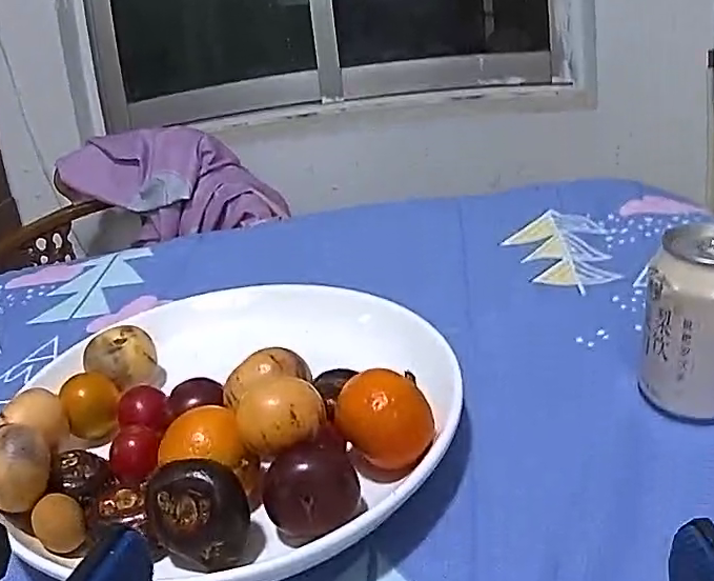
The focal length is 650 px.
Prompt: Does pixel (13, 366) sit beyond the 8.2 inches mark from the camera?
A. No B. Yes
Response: B. Yes

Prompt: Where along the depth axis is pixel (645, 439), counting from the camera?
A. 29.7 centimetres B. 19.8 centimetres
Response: A. 29.7 centimetres

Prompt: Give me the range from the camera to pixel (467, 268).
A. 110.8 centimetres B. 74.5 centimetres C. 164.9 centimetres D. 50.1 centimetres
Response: D. 50.1 centimetres

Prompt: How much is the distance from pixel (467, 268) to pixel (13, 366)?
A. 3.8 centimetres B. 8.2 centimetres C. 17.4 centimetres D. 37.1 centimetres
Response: D. 37.1 centimetres

